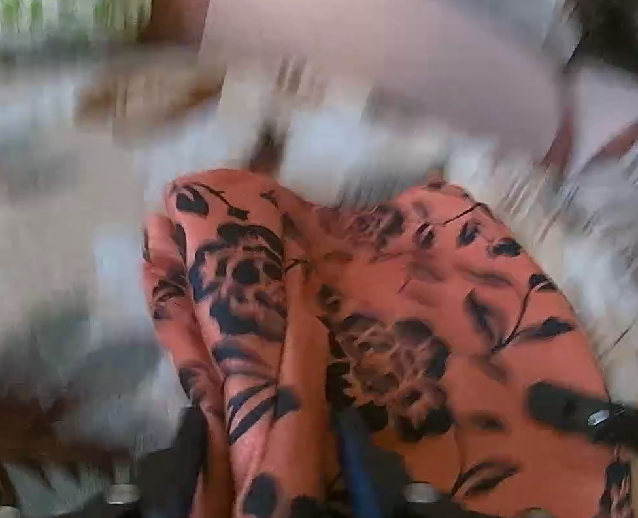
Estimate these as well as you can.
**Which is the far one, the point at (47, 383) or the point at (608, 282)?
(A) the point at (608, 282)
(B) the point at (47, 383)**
A

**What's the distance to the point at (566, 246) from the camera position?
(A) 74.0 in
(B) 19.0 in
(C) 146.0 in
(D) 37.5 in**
B

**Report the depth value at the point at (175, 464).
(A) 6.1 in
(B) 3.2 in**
B

